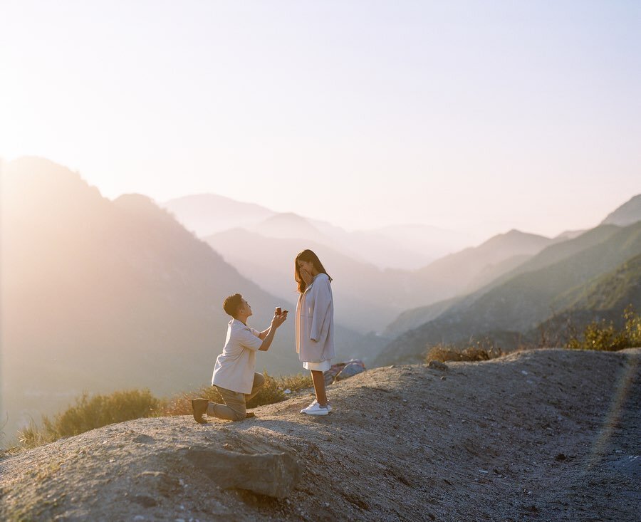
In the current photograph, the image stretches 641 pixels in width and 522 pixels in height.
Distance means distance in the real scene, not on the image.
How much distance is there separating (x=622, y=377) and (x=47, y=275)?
5841 cm

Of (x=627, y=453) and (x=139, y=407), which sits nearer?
(x=627, y=453)

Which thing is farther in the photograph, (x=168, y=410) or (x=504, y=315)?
(x=504, y=315)

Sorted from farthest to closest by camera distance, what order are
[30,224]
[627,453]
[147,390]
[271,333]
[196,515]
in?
[30,224], [147,390], [627,453], [271,333], [196,515]

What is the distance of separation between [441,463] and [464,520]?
64.0 inches

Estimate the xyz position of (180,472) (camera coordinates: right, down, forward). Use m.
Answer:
(-1.04, 1.57, 3.93)

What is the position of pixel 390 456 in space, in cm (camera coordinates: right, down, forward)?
(84, 233, 632)

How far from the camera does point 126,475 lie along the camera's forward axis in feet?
12.5

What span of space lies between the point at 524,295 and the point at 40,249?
189 feet

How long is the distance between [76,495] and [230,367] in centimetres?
336

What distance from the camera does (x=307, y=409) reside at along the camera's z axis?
7.31 m

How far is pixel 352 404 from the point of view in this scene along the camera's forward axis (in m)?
7.93

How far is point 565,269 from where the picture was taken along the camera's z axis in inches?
2820

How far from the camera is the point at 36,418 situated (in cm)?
3806

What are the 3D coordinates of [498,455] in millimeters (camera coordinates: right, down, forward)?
(2582, 2825, 7707)

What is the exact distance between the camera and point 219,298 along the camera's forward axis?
7550 centimetres

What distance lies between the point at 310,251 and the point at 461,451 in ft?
11.7

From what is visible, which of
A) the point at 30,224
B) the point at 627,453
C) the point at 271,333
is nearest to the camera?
the point at 271,333

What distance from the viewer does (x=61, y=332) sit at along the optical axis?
52.3 meters

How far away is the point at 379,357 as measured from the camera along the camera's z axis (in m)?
59.8

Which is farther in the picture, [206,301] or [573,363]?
[206,301]

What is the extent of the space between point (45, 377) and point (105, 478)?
4581 centimetres

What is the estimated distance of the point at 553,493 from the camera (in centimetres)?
627
